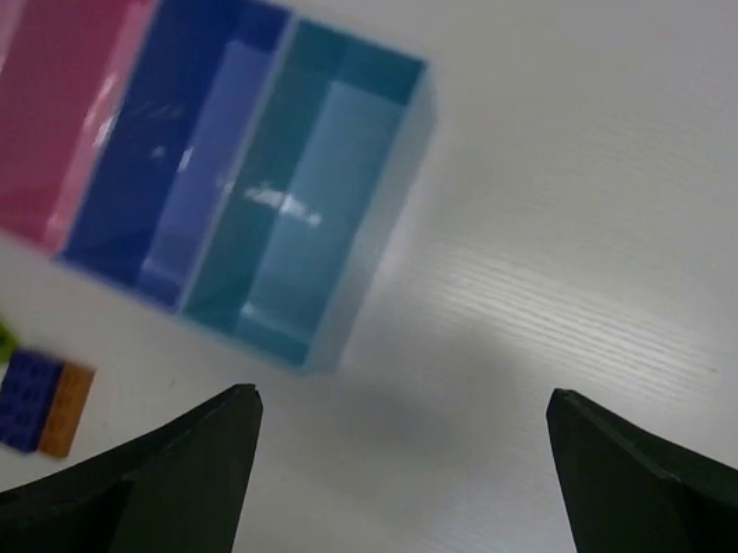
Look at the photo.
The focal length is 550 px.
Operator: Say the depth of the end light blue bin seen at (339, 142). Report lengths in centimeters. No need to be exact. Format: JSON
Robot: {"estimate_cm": 34}
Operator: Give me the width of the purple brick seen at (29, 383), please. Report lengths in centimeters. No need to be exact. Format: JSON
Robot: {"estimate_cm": 3}
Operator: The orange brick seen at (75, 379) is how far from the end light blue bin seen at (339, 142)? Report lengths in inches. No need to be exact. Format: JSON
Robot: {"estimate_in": 9}
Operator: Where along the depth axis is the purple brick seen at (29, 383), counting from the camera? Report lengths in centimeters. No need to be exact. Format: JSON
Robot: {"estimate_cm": 35}
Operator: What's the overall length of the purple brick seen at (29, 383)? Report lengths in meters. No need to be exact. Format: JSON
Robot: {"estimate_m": 0.06}
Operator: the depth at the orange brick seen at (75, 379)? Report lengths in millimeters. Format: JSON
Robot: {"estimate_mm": 350}
